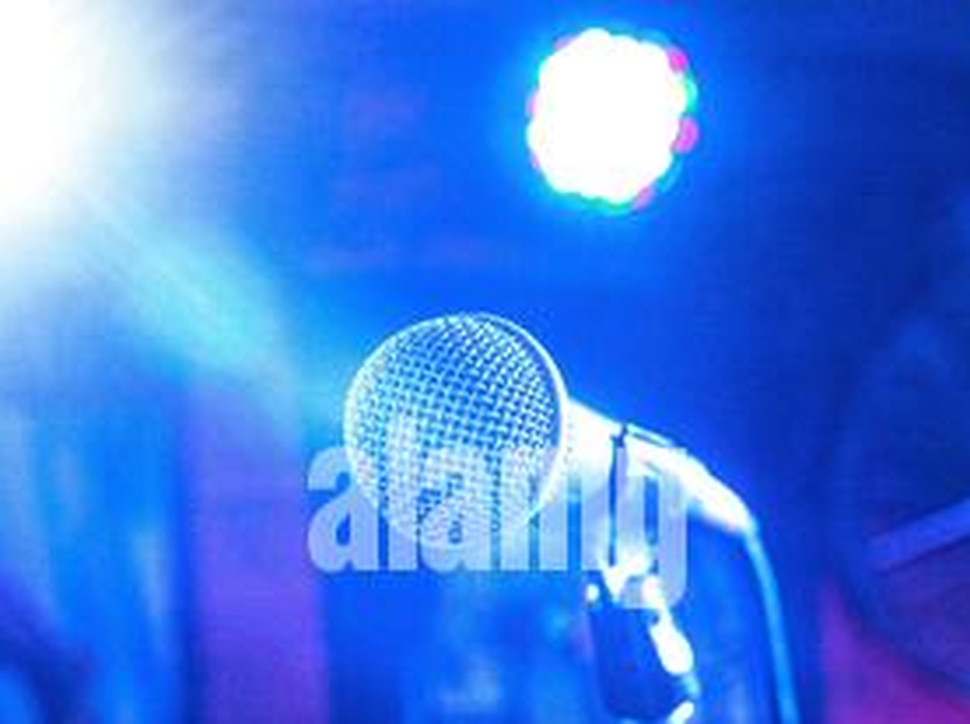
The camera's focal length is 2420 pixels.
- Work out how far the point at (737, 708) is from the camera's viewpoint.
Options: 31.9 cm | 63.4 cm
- 63.4 cm
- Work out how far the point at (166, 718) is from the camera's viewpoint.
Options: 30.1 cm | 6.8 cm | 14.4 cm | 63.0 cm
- 63.0 cm
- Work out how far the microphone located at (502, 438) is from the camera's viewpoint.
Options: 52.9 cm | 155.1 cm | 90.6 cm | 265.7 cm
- 52.9 cm
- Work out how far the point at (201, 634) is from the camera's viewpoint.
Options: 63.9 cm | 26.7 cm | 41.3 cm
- 63.9 cm
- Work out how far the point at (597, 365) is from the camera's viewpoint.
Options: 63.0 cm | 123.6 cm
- 63.0 cm
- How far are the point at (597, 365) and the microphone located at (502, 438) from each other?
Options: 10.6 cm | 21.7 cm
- 10.6 cm
